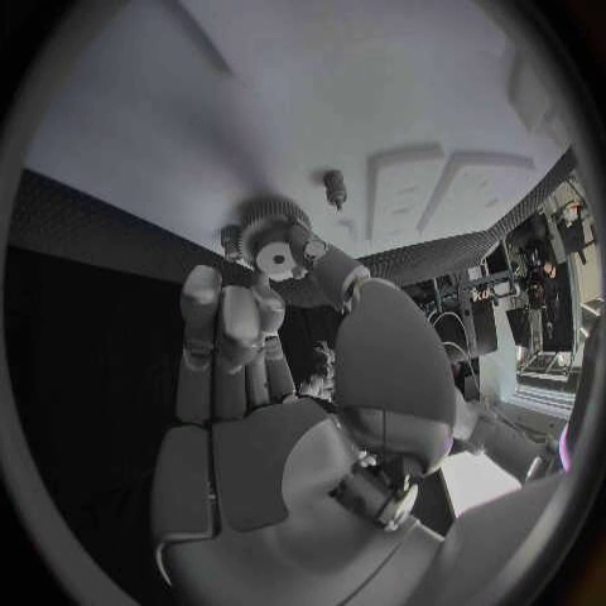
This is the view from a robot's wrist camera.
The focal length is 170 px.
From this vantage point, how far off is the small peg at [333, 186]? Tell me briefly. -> 9.7 centimetres, roughly.
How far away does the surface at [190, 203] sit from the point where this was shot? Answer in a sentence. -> It's roughly 10.0 centimetres from the lens.
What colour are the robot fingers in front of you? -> The robot fingers are grey.
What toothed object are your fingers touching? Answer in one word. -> Gear
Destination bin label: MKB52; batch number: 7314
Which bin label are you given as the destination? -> The destination bin label is MKB52.
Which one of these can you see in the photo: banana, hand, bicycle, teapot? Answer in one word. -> Hand
